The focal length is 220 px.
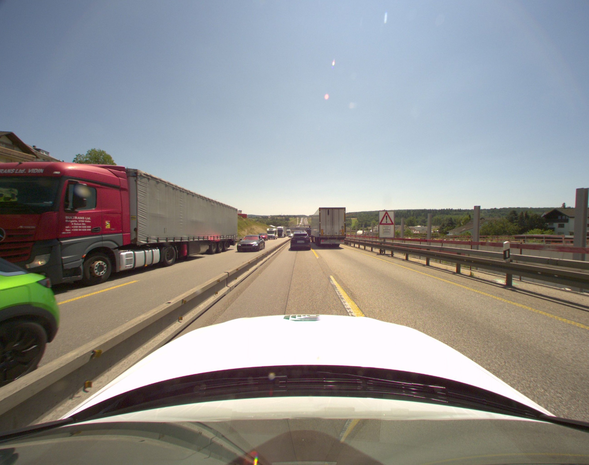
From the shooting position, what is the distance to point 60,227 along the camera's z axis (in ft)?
20.1

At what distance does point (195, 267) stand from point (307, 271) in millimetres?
5202

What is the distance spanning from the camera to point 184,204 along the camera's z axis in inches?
465

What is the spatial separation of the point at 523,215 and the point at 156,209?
104 metres

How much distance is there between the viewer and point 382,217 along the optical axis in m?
16.1

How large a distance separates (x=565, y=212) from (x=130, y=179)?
111m

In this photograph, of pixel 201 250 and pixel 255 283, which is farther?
pixel 201 250

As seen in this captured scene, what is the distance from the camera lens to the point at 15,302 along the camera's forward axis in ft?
7.29

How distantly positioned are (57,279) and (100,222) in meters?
5.37

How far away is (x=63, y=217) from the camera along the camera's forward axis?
6192 mm

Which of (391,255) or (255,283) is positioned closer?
(255,283)

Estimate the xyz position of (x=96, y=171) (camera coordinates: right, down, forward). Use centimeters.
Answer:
(-641, -186, 699)

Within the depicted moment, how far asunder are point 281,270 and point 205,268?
353 centimetres

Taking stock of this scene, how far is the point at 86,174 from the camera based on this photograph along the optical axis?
661 cm

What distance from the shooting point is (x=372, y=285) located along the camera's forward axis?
20.7 ft

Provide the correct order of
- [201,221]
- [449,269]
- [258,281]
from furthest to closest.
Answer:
[201,221] > [449,269] > [258,281]

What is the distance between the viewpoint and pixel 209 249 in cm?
1517

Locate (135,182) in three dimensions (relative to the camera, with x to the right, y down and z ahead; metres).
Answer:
(-6.21, -1.82, 8.40)

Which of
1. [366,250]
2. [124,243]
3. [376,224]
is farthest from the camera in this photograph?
[366,250]

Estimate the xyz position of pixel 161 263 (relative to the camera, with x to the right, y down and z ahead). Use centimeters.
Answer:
(-615, 141, 989)

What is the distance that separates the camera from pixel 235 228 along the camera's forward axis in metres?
21.1

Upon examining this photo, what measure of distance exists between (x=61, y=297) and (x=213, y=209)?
13.8m

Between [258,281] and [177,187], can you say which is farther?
[177,187]
